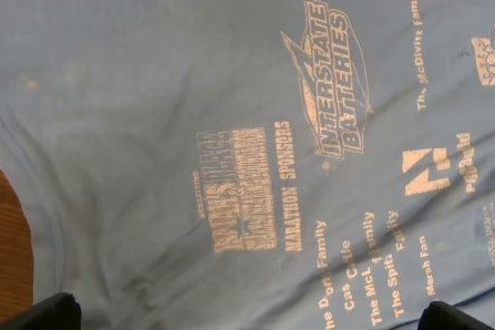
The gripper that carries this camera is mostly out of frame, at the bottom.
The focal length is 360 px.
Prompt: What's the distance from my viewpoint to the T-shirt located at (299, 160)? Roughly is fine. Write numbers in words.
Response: Twenty-seven centimetres.

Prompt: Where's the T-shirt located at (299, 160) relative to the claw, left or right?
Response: Right.

